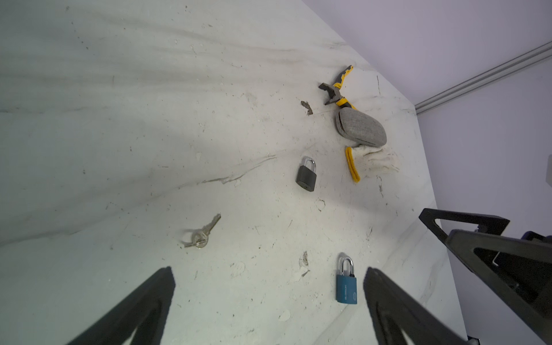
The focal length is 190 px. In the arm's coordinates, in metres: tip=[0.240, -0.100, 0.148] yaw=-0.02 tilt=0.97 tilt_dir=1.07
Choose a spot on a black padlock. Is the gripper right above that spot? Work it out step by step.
Black padlock: at (306, 175)
Going straight down, the gripper lands at: (195, 264)
Offset right in the image ≈ 0.149 m
Offset up in the image ≈ 0.114 m
Image right, in the arm's axes = (cos(yaw), sin(yaw)) = (cos(-0.02), sin(-0.02)) = (1.000, -0.020)
Image up, in the arm's axes = (-sin(yaw), cos(yaw)) = (0.020, 1.000)
Move = offset right × image right + offset up × image up = 0.149 × (1.000, -0.020) + 0.114 × (0.020, 1.000) = (0.151, 0.111) m
Target = tip + move = (0.240, -0.100) + (0.151, 0.111) = (0.391, 0.011) m
Length of the move = √(0.151² + 0.111²) = 0.187 m
Lined up (within 0.02 m)? 0.187 ≥ 0.02, so no
